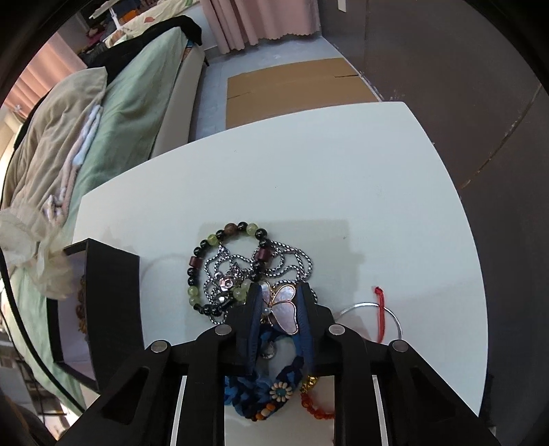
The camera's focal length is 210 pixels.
Is the camera closer to the surface at (265, 186) than to the surface at (412, 91)? (yes/no) yes
Length of the straight line joining the surface at (194, 313) and the surface at (335, 310)? ~9.8 centimetres
I want the one farther from the camera, the surface at (296, 135) or the surface at (335, 310). It's the surface at (296, 135).
